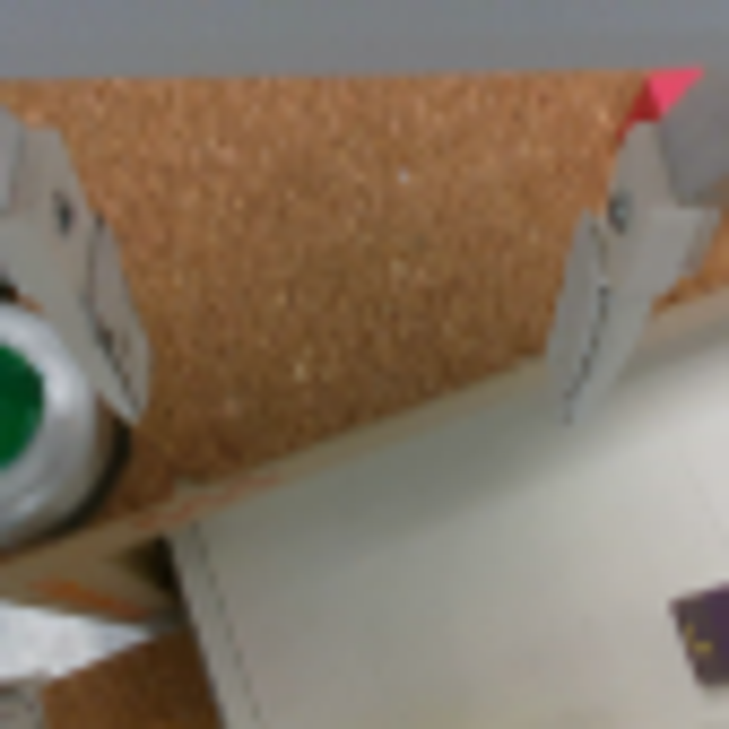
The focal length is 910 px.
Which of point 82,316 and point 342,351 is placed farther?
point 342,351

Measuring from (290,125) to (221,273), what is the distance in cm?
5.8

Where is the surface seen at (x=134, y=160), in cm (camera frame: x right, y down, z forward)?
(-8.0, -6.9, 30.6)

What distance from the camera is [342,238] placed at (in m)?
0.30

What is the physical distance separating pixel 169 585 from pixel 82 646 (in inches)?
10.99

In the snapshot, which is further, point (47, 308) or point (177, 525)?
point (177, 525)

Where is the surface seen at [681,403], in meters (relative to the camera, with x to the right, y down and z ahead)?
(0.137, 0.017, 0.407)

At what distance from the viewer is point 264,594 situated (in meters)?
0.37

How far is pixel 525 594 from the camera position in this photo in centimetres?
37.8

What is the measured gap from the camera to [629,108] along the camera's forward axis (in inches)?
12.10

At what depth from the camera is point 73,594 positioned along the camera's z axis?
37.2 centimetres

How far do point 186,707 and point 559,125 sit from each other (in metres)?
0.33

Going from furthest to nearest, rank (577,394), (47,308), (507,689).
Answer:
(507,689) → (577,394) → (47,308)

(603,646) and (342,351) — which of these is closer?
(342,351)

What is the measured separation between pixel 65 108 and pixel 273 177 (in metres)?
0.07

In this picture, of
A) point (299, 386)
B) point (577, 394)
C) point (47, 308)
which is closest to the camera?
point (47, 308)

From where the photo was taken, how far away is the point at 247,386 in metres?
0.29

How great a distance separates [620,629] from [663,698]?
3.0 cm

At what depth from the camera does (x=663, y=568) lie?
0.38 m

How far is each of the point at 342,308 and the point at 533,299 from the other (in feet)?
0.20

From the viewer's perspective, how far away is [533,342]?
0.966 feet

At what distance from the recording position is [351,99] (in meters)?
0.32

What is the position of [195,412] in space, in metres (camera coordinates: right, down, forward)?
(-0.055, 0.014, 0.284)
